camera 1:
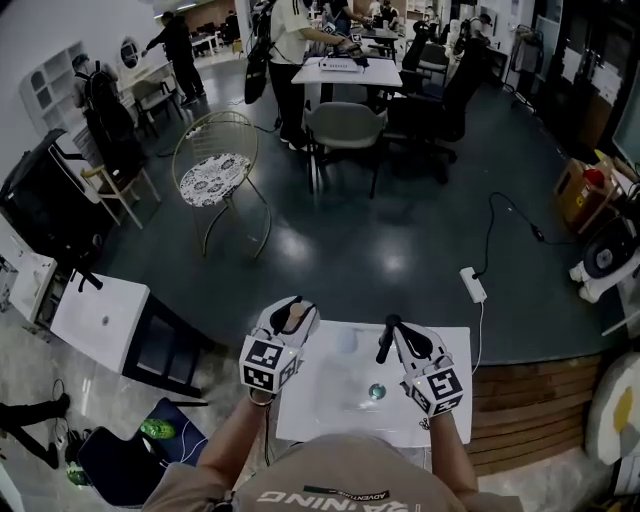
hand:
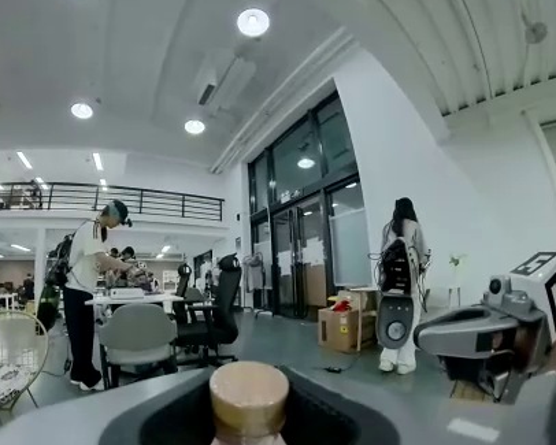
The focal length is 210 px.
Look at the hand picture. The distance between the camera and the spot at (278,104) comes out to 4.90 m.
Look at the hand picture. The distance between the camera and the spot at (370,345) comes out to 2.28 m.
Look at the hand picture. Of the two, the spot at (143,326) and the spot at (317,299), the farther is the spot at (317,299).
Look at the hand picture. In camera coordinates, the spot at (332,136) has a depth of 4.37 m.
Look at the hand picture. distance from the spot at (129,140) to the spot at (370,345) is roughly 7.45 m
